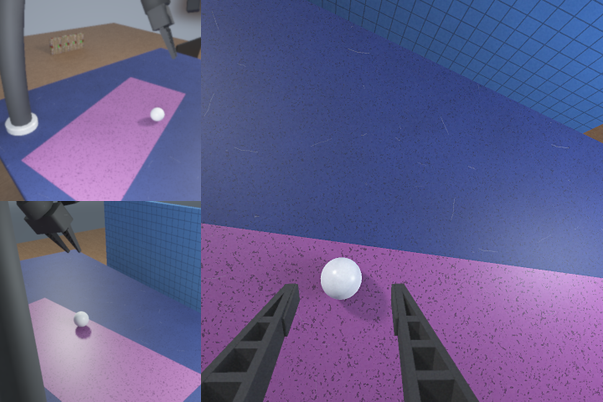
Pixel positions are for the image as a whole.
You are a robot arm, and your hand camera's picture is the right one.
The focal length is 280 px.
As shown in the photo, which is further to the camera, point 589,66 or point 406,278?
point 589,66

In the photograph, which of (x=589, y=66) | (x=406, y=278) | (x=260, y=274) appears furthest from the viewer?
(x=589, y=66)

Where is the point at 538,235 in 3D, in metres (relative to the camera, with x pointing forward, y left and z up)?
(0.387, -0.180, -0.045)

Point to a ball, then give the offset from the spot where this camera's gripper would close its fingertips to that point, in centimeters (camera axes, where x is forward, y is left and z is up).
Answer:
(341, 278), offset (15.9, 3.7, -4.0)

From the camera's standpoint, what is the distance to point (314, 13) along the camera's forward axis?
361 mm

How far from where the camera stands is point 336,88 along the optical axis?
0.348 m

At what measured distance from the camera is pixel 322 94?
1.122 ft

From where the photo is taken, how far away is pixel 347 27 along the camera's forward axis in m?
0.370

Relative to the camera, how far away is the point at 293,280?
291mm

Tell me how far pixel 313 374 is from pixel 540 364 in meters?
0.269

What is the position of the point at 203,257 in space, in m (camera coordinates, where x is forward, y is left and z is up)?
(0.271, 0.207, -0.059)

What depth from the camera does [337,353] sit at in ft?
0.950

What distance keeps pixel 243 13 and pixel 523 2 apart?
0.437 m

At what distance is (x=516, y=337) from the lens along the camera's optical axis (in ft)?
1.146

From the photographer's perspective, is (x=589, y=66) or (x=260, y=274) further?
(x=589, y=66)

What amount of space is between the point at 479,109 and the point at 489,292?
24.8cm

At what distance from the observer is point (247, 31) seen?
0.331 m

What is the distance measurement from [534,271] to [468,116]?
0.737ft
